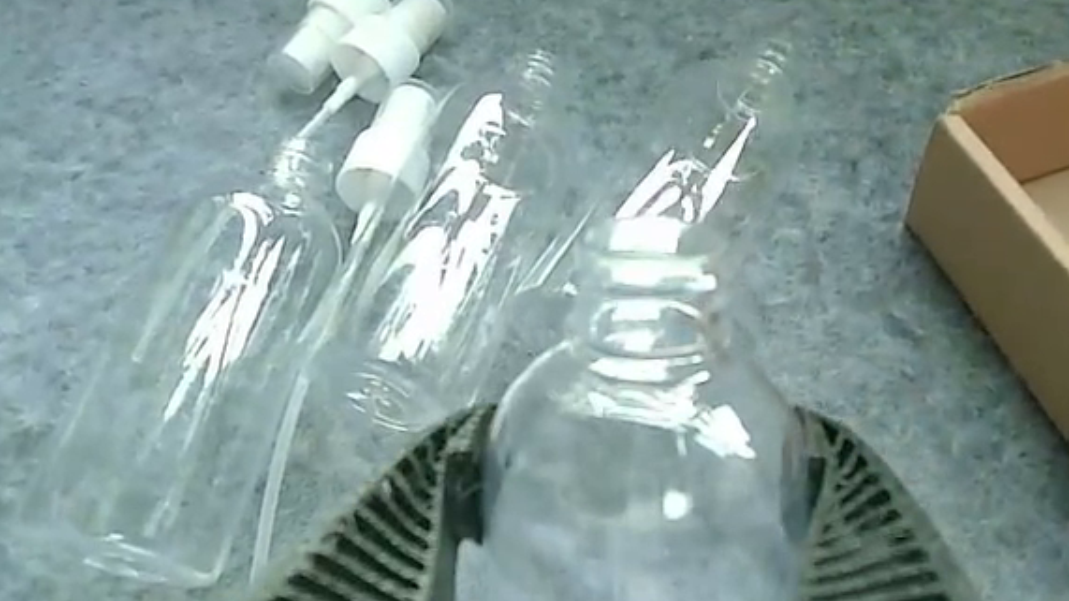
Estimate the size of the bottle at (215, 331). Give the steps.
Physical size ≈ 13.2 cm
Edge pixels: (105, 570), (307, 135)
Size in pixels = √((307 − 105)² + (570 − 135)²) = 480 px
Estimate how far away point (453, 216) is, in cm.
24.3
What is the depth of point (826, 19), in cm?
28.3
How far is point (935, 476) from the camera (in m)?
0.194
